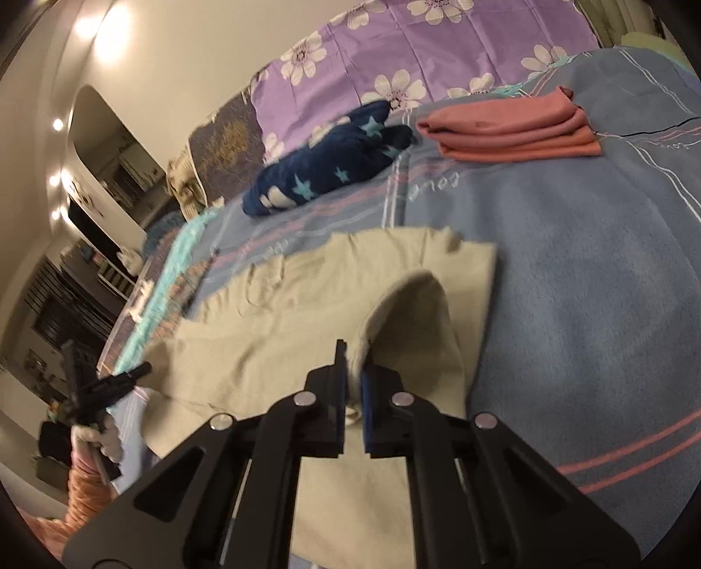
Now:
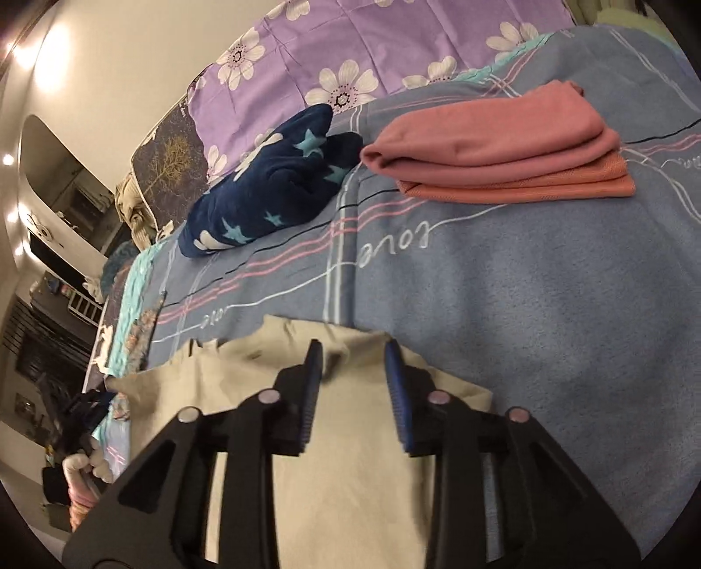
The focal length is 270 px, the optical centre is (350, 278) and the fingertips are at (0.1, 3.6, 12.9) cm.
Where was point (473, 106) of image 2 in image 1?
[493, 103]
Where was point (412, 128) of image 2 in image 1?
[449, 113]
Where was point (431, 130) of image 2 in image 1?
[462, 114]
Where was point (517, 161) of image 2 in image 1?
[516, 132]
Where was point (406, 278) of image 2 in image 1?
[442, 203]
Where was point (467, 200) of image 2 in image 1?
[484, 159]
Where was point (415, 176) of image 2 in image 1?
[450, 139]
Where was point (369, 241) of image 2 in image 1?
[417, 184]
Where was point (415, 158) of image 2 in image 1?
[451, 129]
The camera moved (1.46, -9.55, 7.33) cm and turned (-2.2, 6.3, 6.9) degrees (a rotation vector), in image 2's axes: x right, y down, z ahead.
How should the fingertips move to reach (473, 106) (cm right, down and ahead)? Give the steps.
In image 1: (493, 103)
Lens distortion: too large to triangulate
Estimated depth ~ 18.1 cm
Right of the camera ~ 10.6 cm
Down from the camera ~ -14.9 cm
Offset = (right, down, depth) - fingertips = (10.6, -14.9, 18.1) - (0.1, 3.6, 12.9) = (10.5, -18.5, 5.2) cm
Would closing now pinch that exact spot? no
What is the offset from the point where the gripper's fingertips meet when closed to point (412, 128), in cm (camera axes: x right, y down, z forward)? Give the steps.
In image 1: (449, 113)
Lens distortion: too large to triangulate
Estimated depth ~ 18.4 cm
Right of the camera ~ 4.8 cm
Down from the camera ~ -11.8 cm
Offset = (right, down, depth) - fingertips = (4.8, -11.8, 18.4) - (0.1, 3.6, 12.9) = (4.7, -15.4, 5.5) cm
Would closing now pinch that exact spot? no
